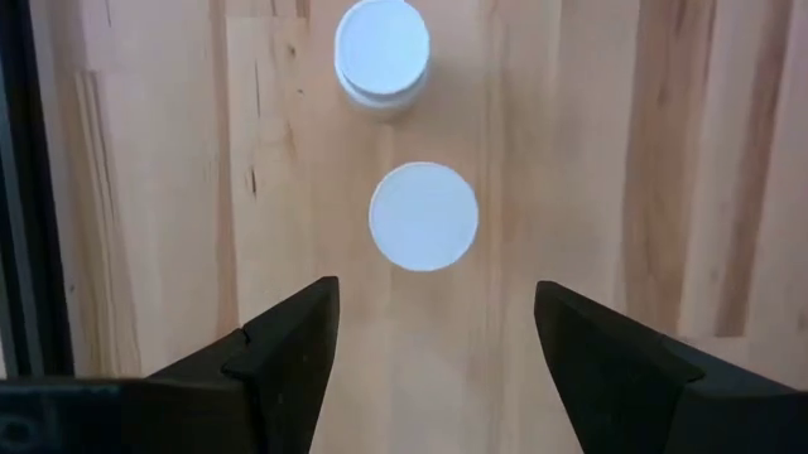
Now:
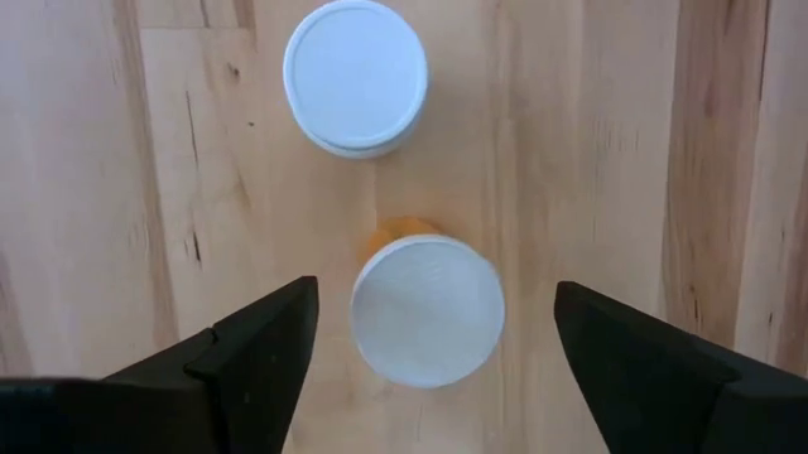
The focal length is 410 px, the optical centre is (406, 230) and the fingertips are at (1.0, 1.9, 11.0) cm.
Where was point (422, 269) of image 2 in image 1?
[420, 184]
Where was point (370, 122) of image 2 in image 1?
[390, 77]
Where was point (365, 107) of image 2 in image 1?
[387, 67]
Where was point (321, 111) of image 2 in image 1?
[358, 65]
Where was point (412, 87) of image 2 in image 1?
[419, 52]
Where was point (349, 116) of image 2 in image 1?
[376, 72]
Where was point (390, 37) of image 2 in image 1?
[406, 21]
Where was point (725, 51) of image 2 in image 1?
[676, 50]
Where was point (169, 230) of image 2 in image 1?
[234, 168]
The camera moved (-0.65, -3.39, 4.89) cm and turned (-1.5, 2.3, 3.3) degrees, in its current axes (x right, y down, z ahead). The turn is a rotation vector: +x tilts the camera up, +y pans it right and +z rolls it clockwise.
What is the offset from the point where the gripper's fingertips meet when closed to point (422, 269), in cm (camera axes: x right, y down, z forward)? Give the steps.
Match in image 1: (420, 184)
Lens distortion: small
Corrected for the turn = (420, 184) rotated by (1.5, -2.3, -3.3) degrees = (401, 173)
Disparity in y = 173 - 269 = -96 px
Pixels from centre = 173 - 230 = -57 px
Depth = (focal length * move down - pixels from centre * move ahead) / disparity = (410 * (-3.39) - (-57) * 4.89) / (-96) = (-1389.9 - (-278.73)) / (-96) = -1111.17 / (-96) = 11.6 cm
Right of the camera = (x - centre x) * depth / focal length = (422 - 406) * 11.6 / 410 = 0.5 cm
Down from the camera = (y - centre y) * depth / focal length = (269 - 230) * 11.6 / 410 = 1.1 cm
From the fingertips = (right, down, depth) - fingertips = (0.5, 1.1, 11.6) - (1.0, 1.9, 11.0) = (-0.5, -0.8, 0.6) cm
Would the fingertips close on that exact spot? maybe
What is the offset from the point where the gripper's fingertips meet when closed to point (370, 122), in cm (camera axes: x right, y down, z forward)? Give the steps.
Match in image 1: (390, 77)
Lens distortion: small
Corrected for the turn = (390, 77) rotated by (1.5, -2.3, -3.3) degrees = (364, 66)
Disparity in y = 66 - 122 = -56 px
Pixels from centre = 66 - 230 = -164 px
Depth = (focal length * move down - pixels from centre * move ahead) / disparity = (410 * (-3.39) - (-164) * 4.89) / (-56) = (-1389.9 - (-801.96)) / (-56) = -587.94 / (-56) = 10.5 cm
Right of the camera = (x - centre x) * depth / focal length = (370 - 406) * 10.5 / 410 = -0.9 cm
Down from the camera = (y - centre y) * depth / focal length = (122 - 230) * 10.5 / 410 = -2.8 cm
From the fingertips = (right, down, depth) - fingertips = (-0.9, -2.8, 10.5) - (1.0, 1.9, 11.0) = (-1.9, -4.7, -0.5) cm
Would the fingertips close on that exact spot? no
